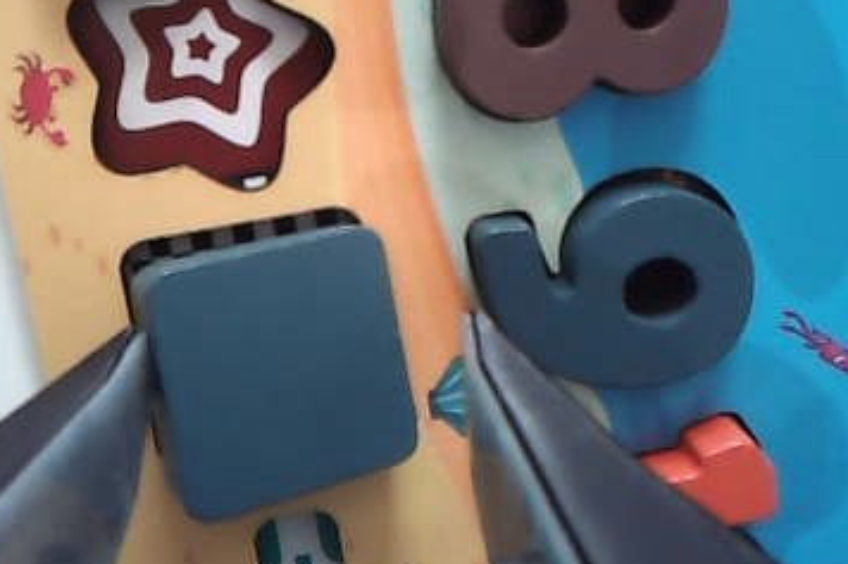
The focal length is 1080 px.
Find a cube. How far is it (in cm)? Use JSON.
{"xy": [287, 362], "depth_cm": 13.2}
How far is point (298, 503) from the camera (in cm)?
15.6
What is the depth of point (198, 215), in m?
0.147
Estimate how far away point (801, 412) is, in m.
0.160
